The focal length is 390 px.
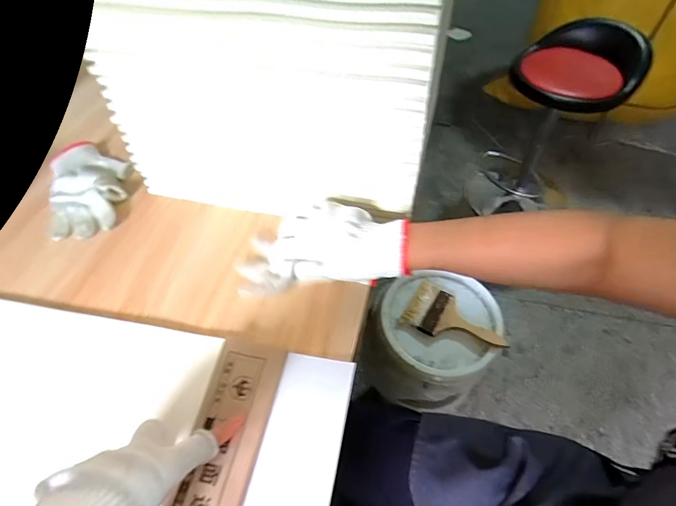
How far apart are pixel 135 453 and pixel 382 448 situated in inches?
11.69

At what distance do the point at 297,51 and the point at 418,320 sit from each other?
56.2 cm

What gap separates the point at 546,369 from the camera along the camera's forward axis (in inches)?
44.91

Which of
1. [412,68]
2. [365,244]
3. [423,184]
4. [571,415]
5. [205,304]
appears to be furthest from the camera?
[423,184]

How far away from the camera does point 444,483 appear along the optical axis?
1.338 ft

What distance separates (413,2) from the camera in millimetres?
290

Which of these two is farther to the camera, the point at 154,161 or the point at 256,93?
the point at 154,161

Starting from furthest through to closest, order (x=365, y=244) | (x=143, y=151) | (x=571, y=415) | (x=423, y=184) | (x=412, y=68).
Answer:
(x=423, y=184) > (x=571, y=415) > (x=143, y=151) > (x=365, y=244) > (x=412, y=68)

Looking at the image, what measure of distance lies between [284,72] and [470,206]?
1346 millimetres

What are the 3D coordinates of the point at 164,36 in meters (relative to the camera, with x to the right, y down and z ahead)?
(-0.176, -0.219, 0.391)

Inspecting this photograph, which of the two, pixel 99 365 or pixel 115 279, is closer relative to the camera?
pixel 99 365

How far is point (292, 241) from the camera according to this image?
0.42 m

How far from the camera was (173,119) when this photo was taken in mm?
467

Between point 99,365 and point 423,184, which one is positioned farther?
point 423,184

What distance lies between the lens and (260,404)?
359 mm

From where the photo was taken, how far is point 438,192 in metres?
1.70

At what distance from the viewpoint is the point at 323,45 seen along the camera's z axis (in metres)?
0.34

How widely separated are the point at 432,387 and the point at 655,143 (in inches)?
72.42

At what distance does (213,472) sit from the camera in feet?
1.06

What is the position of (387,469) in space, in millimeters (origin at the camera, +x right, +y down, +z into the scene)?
(59, 262, 465)

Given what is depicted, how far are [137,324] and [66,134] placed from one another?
518 millimetres

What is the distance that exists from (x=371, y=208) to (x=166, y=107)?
271 millimetres

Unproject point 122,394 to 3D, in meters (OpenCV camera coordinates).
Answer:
(-0.215, 0.141, 0.383)
